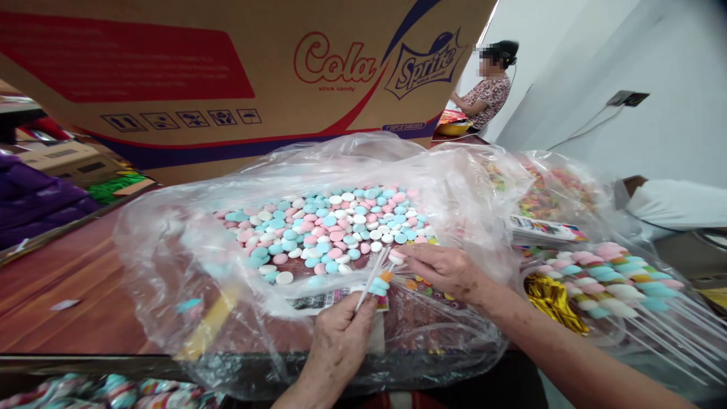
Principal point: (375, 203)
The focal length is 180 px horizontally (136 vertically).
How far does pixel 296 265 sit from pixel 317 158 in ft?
0.856

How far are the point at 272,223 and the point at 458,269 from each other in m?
0.323

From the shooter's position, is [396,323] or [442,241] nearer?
[396,323]

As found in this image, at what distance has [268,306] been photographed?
23.2 centimetres

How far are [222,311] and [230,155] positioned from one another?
377 millimetres

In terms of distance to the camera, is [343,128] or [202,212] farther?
[343,128]

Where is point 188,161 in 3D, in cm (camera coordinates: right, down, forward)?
(-38.9, -11.6, 37.2)

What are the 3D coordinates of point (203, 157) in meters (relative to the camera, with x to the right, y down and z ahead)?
(-0.361, -0.128, 0.376)

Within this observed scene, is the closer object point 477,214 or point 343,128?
point 477,214

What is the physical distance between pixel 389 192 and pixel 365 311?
0.257m

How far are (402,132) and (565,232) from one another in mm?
474

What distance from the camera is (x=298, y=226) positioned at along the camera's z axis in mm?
340

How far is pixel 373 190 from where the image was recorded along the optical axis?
1.176 feet

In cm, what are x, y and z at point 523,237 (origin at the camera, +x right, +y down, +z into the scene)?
(28.3, 8.4, 34.0)

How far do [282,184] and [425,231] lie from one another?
0.288 meters

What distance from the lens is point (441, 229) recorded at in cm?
31.7

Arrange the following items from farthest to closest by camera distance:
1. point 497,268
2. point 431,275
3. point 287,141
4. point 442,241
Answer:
point 287,141
point 442,241
point 497,268
point 431,275

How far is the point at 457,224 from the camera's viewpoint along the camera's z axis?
0.990 ft

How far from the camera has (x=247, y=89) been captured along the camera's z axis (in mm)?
284

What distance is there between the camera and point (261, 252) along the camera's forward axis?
0.306 metres

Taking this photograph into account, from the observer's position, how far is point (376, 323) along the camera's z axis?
10.01 inches

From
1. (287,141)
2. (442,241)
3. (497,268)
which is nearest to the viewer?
(497,268)

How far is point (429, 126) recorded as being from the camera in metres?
0.516
